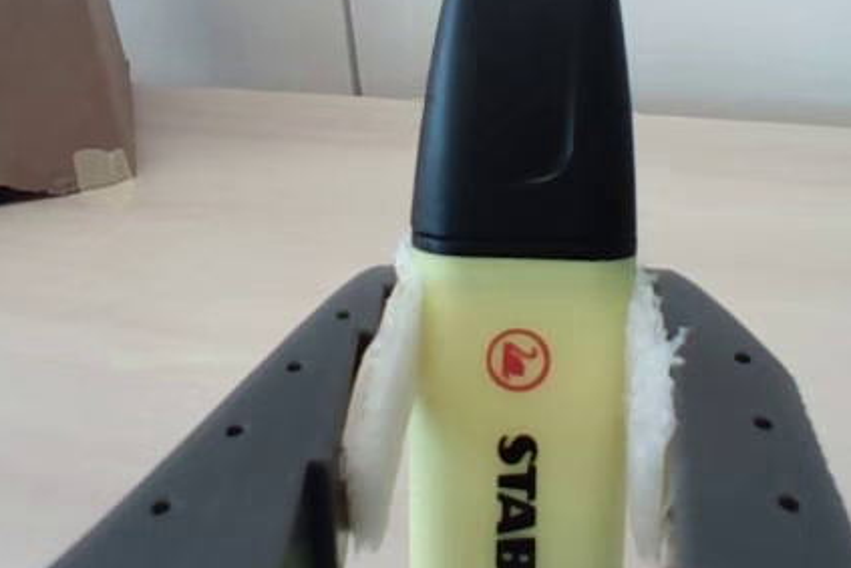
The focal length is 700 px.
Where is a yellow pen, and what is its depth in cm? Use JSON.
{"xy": [524, 182], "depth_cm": 10.7}
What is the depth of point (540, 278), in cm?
10.7
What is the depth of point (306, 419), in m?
0.09
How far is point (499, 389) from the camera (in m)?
0.11
